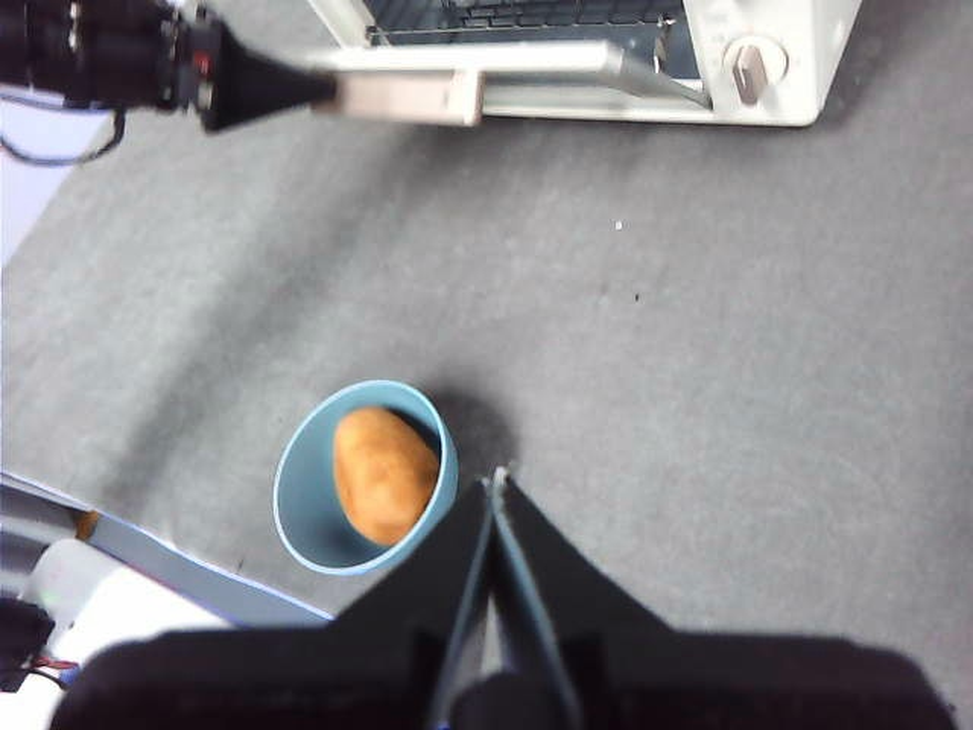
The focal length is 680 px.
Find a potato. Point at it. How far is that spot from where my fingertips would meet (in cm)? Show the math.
Where the fingertips would meet: pixel (498, 495), depth ≈ 13.4 cm
Potato: pixel (386, 470), depth ≈ 40.1 cm
Ahead = object depth − fingertip depth = 40.1 − 13.4 = 26.7 cm
Right of the fingertips ≈ -6.5 cm
Down from the fingertips ≈ 3.7 cm
Distance = √(ahead² + right² + down²) = √(26.7² + (-6.5)² + 3.7²) = 27.7 cm
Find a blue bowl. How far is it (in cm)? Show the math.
Position in the image: (315, 531)
Opposite edges: (291, 552), (434, 409)
Span in the image = √((434 − 291)² + (552 − 409)²) = 202 px
Physical span ≈ 11.9 cm
Distance = focal length × physical span / span in the image = 680 × 11.9 / 202 = 40.1 cm
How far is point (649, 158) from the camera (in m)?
0.50
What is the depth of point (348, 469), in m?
0.41
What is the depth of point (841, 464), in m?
0.36
